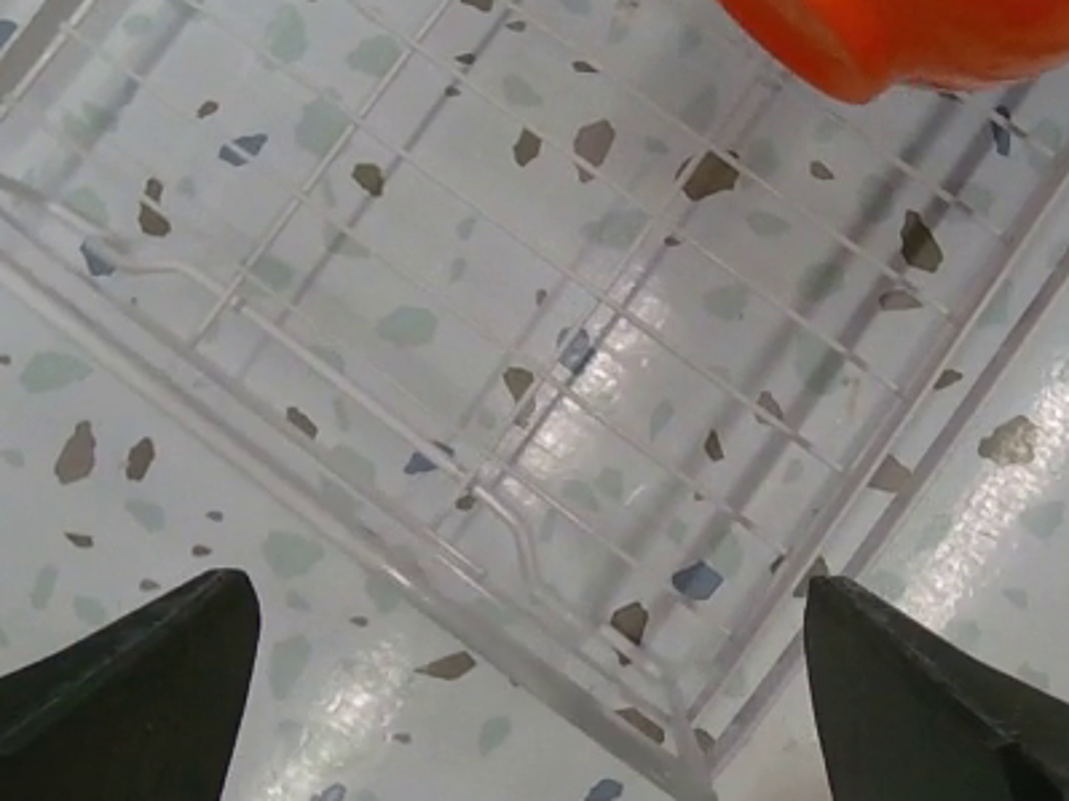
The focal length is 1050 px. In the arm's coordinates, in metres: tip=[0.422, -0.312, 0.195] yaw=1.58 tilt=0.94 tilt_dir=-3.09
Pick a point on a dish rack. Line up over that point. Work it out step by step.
Dish rack: at (387, 154)
Where the gripper would land: (582, 560)
Gap right in the image ≈ -0.064 m
Gap up in the image ≈ 0.130 m
Image right, in the arm's axes = (cos(yaw), sin(yaw)) = (cos(1.58), sin(1.58)) = (-0.009, 1.000)
Image up, in the arm's axes = (-sin(yaw), cos(yaw)) = (-1.000, -0.009)
Move = gap right × image right + gap up × image up = -0.064 × (-0.009, 1.000) + 0.130 × (-1.000, -0.009) = (-0.129, -0.065) m
Target = tip + move = (0.422, -0.312) + (-0.129, -0.065) = (0.293, -0.377) m
Length of the move = √((-0.129)² + (-0.065)²) = 0.144 m
Already lined up (within 0.02 m)? 0.144 ≥ 0.02, so no
